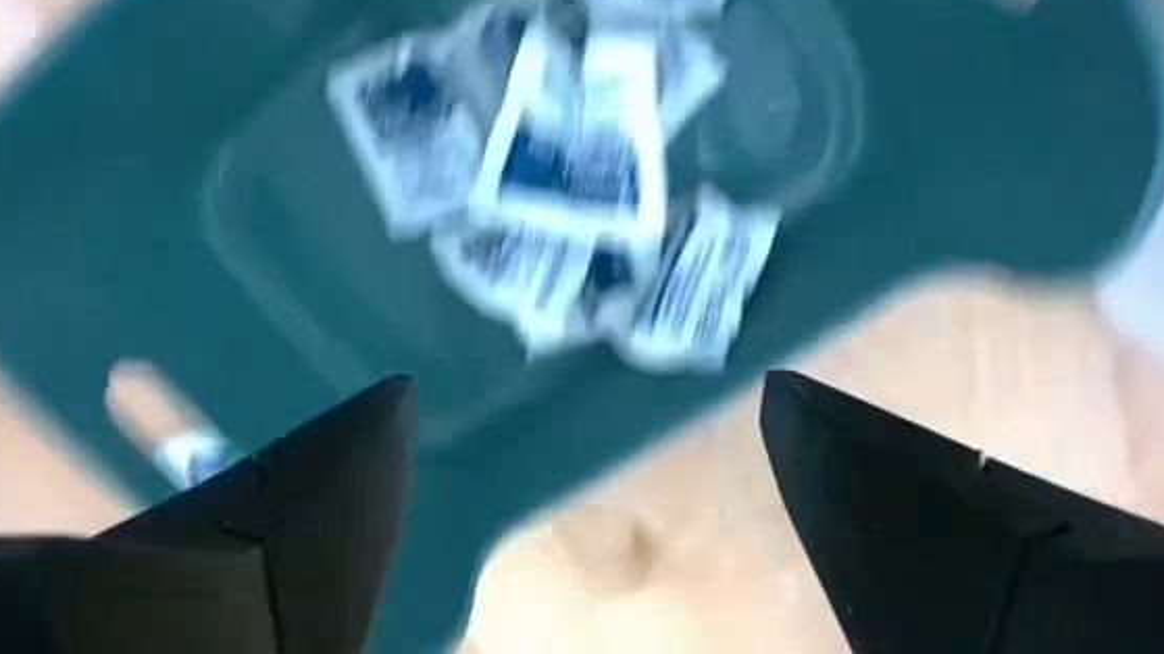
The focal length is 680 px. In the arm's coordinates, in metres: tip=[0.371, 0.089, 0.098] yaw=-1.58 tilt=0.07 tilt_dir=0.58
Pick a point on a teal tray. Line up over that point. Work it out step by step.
Teal tray: at (150, 223)
Spot straight below the gripper: (573, 264)
Offset right in the picture ≈ -0.109 m
Offset up in the picture ≈ 0.014 m
Picture right, in the arm's axes = (cos(yaw), sin(yaw)) = (cos(-1.58), sin(-1.58)) = (-0.009, -1.000)
Picture up, in the arm's axes = (-sin(yaw), cos(yaw)) = (1.000, -0.009)
Move = offset right × picture right + offset up × picture up = -0.109 × (-0.009, -1.000) + 0.014 × (1.000, -0.009) = (0.015, 0.109) m
New position = tip + move = (0.371, 0.089) + (0.015, 0.109) = (0.386, 0.198) m
Length of the move = √(0.015² + 0.109²) = 0.110 m
Lined up to begin with (within 0.02 m)? 0.110 ≥ 0.02, so no
